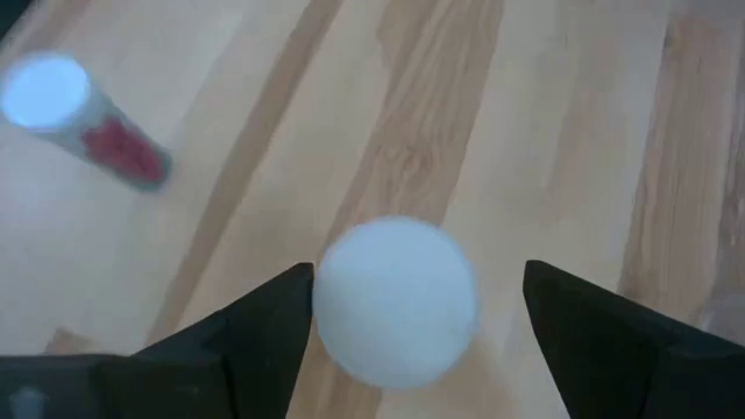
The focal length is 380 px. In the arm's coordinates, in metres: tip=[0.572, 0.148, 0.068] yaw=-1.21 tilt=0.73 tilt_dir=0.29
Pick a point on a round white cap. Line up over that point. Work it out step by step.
Round white cap: pixel (44, 93)
Where the gripper would land: (411, 275)
Offset right in the picture ≈ -0.113 m
Offset up in the picture ≈ 0.052 m
Picture right, in the arm's axes = (cos(yaw), sin(yaw)) = (cos(-1.21), sin(-1.21)) = (0.353, -0.936)
Picture up, in the arm's axes = (-sin(yaw), cos(yaw)) = (0.936, 0.353)
Move = offset right * picture right + offset up * picture up = -0.113 * (0.353, -0.936) + 0.052 * (0.936, 0.353) = (0.009, 0.124) m
Goal = tip + move = (0.572, 0.148) + (0.009, 0.124) = (0.581, 0.272) m
Length of the move = sqrt(0.009^2 + 0.124^2) = 0.124 m
Lined up before the move (within 0.02 m)? 0.124 >= 0.02, so no
